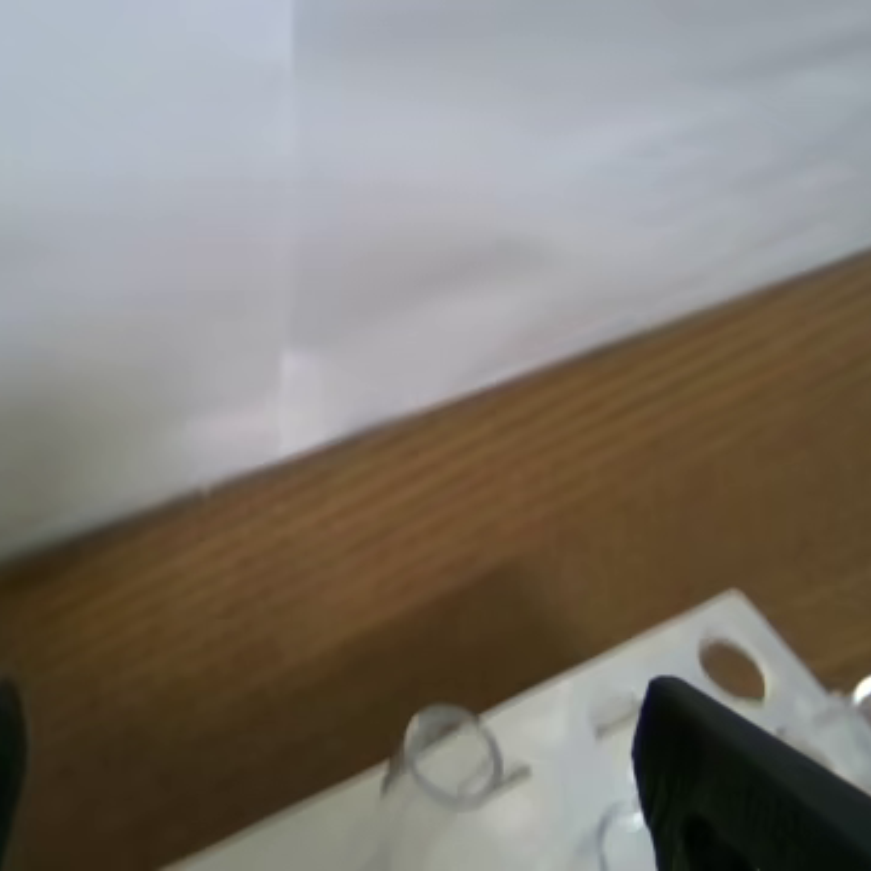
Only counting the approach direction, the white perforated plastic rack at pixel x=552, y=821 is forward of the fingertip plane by 0.036 meters.
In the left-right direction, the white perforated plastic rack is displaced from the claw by 0.043 meters to the right.
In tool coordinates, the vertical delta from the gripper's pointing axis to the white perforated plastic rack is 0.061 meters down.
